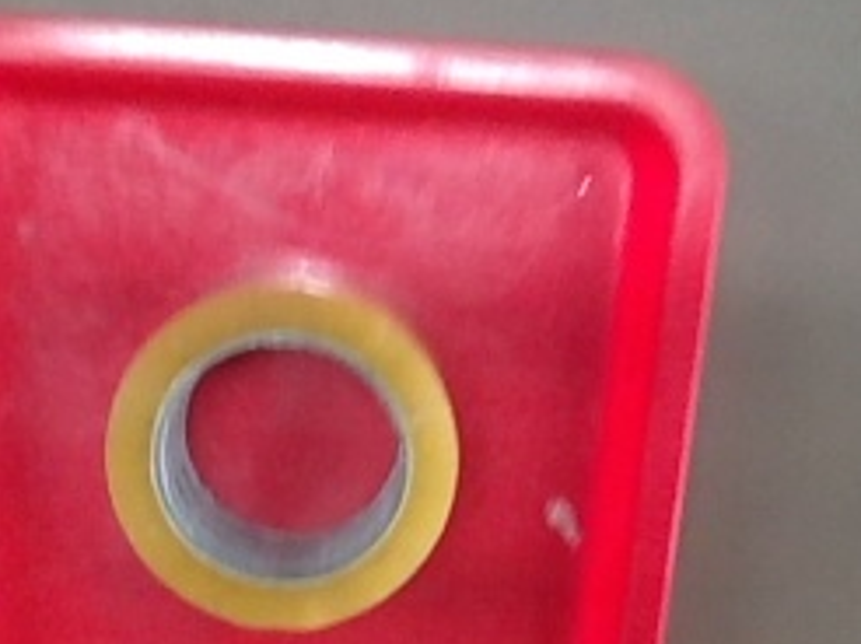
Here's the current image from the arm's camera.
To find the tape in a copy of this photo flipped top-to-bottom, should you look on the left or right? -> Left
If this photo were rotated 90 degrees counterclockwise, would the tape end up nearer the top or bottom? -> Bottom
